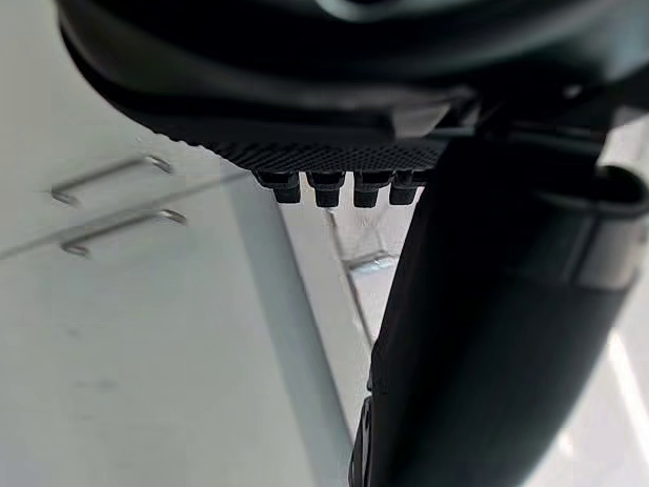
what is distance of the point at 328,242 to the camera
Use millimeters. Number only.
301
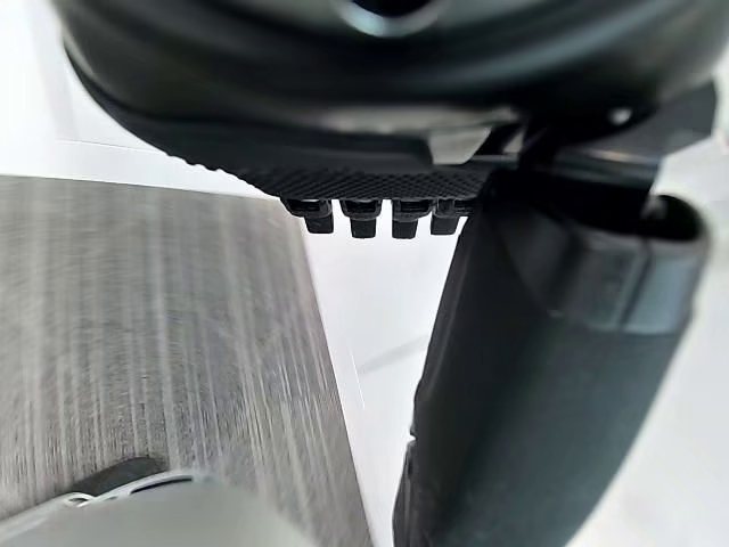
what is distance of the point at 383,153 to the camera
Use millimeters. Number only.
52
